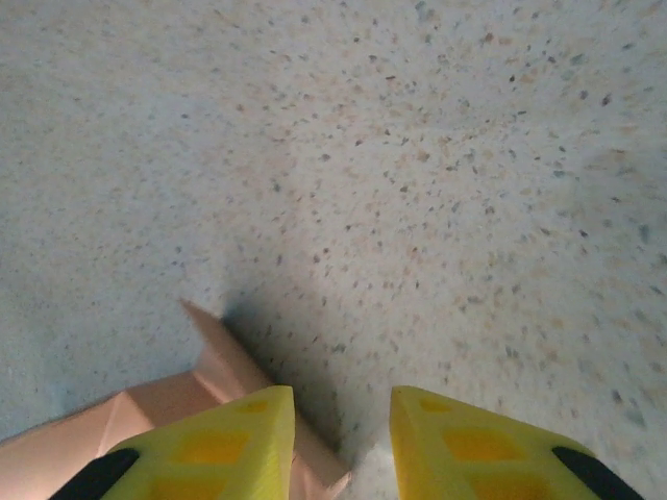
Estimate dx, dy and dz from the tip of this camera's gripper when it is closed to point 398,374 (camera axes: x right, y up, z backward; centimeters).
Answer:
(2.3, -1.2, -6.5)

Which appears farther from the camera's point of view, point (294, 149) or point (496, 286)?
point (294, 149)

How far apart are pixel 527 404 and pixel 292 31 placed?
0.165 meters

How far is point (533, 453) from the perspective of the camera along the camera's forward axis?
0.200 feet

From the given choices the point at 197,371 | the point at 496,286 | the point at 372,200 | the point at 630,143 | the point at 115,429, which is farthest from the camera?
the point at 197,371

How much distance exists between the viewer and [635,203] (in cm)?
11.1

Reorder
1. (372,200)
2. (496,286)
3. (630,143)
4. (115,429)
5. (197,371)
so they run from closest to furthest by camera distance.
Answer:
(630,143)
(496,286)
(372,200)
(115,429)
(197,371)

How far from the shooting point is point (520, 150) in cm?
12.5

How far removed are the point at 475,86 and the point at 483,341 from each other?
0.084 metres

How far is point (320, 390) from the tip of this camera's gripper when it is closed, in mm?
91

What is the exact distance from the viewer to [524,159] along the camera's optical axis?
0.125 metres

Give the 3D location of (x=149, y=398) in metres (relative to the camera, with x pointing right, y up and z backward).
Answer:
(-0.087, -0.068, -0.191)

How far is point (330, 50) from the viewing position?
0.157 metres

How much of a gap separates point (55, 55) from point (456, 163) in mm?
285

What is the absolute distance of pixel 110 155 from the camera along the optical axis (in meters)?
0.249

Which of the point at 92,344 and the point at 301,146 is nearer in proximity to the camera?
the point at 301,146

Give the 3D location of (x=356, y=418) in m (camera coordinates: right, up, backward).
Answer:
(0.009, -0.069, -0.171)

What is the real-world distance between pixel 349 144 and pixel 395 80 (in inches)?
1.11

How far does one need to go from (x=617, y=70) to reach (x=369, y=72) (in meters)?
0.077

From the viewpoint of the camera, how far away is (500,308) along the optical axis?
13.4 centimetres

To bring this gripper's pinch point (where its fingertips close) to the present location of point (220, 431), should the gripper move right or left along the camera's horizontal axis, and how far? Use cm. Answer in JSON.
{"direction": "left", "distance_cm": 2.1}

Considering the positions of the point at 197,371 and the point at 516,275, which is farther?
the point at 197,371

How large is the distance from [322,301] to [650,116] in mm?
125

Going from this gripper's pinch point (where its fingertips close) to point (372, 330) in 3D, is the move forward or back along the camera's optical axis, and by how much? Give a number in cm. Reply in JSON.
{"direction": "forward", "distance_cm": 6.8}

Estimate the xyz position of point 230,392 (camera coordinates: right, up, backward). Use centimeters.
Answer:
(-5.4, -7.1, -21.0)

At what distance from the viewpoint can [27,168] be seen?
0.316 m

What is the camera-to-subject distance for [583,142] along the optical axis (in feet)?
0.380
